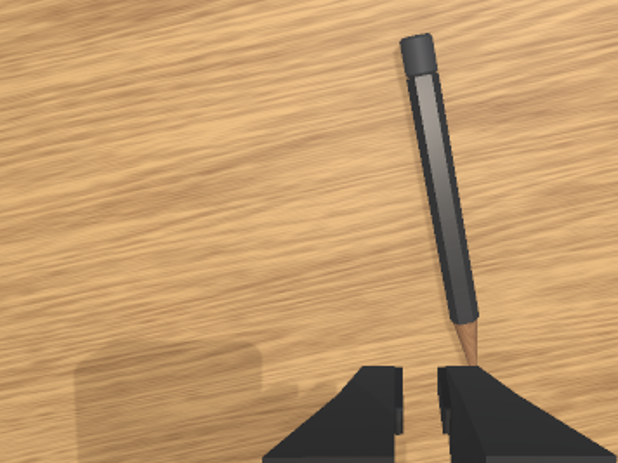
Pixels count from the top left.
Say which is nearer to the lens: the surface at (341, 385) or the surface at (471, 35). surface at (471, 35)
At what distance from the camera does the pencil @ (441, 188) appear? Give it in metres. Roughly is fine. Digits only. 0.20
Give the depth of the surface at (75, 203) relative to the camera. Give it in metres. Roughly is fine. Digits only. 0.23
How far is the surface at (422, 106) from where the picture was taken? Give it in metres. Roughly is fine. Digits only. 0.19
